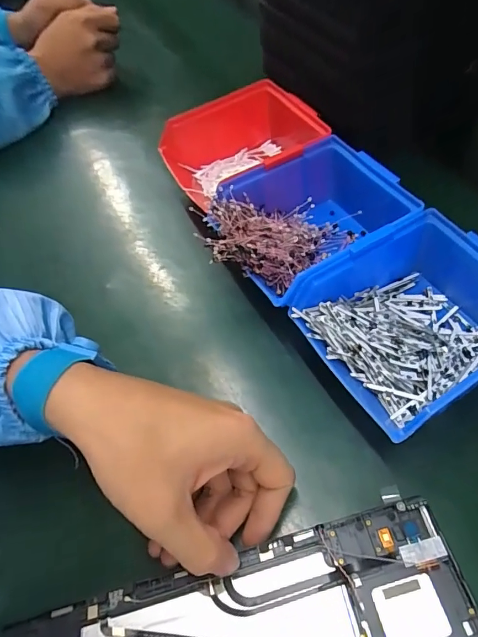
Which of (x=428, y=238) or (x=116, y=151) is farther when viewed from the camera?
(x=116, y=151)

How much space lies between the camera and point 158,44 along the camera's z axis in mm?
658

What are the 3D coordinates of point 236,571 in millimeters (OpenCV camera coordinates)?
(0, 138, 219)

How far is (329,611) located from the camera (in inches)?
8.42

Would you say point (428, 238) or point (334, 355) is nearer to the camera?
point (334, 355)

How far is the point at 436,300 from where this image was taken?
1.063ft

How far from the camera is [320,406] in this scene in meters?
0.296

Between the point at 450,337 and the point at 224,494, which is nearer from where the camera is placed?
the point at 224,494

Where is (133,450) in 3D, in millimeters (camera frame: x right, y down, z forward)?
(-48, 64, 200)

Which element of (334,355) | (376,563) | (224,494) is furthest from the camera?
(334,355)

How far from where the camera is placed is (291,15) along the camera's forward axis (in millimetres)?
423

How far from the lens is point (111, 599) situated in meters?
0.222

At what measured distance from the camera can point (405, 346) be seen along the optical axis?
0.289m

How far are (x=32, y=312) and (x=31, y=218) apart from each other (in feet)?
1.147

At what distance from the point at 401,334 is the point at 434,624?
0.178 m

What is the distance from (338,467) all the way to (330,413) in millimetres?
38

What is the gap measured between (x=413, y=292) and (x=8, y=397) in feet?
0.964

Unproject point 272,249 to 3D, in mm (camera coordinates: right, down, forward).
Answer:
(29, -53, 329)

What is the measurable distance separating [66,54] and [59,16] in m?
0.043

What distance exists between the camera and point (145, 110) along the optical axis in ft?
1.885

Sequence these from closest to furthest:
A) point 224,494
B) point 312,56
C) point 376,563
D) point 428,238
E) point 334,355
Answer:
1. point 376,563
2. point 224,494
3. point 334,355
4. point 428,238
5. point 312,56

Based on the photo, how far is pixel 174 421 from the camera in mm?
211

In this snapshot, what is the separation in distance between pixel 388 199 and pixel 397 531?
0.298 m
